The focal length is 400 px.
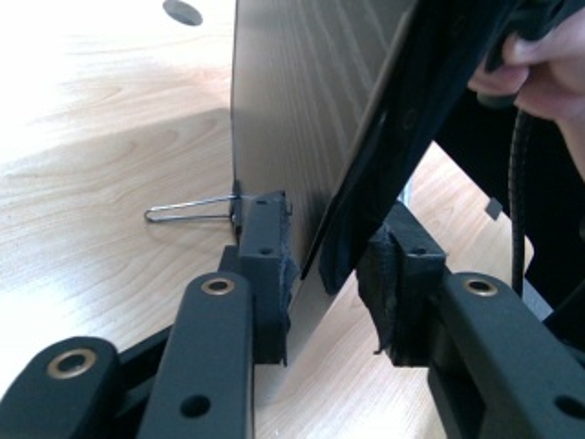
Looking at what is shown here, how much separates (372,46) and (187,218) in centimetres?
27.1

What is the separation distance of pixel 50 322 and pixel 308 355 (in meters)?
0.177

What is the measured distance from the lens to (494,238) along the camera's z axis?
0.528m

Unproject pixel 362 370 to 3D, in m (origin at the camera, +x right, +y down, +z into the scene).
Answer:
(0.056, 0.121, 0.319)

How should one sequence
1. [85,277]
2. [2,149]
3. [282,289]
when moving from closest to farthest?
[282,289], [85,277], [2,149]

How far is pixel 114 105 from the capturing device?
1.135 ft

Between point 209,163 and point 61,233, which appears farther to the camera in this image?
point 209,163

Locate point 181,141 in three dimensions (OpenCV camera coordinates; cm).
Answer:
(-10.1, -7.1, 36.0)

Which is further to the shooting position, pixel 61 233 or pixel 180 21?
pixel 180 21

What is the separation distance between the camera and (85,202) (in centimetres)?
28.3

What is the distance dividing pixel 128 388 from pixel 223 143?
338 mm

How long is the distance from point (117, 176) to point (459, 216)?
0.411 meters

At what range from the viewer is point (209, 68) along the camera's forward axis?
1.444 ft

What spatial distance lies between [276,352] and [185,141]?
31.1 cm

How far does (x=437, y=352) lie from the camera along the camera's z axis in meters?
0.078

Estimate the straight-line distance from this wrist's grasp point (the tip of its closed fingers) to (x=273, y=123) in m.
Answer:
0.091

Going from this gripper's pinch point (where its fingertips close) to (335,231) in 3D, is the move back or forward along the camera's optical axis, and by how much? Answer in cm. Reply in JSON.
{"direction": "back", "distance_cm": 2.6}

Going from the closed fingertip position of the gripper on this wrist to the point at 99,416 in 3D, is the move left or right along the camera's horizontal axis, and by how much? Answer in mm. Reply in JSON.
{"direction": "left", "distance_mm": 34}

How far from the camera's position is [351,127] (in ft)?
0.242

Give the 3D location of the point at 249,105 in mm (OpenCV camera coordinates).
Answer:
(-29, -78, 271)

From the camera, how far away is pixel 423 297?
0.266ft

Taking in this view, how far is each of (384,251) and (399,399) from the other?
0.918 ft

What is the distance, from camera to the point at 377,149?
70 mm

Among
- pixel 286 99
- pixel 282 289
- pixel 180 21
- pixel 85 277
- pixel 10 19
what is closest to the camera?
pixel 282 289

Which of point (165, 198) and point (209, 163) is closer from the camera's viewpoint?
point (165, 198)

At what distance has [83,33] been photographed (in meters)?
0.376

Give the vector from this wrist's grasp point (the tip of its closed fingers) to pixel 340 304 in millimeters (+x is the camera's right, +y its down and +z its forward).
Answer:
(35, 72, 235)
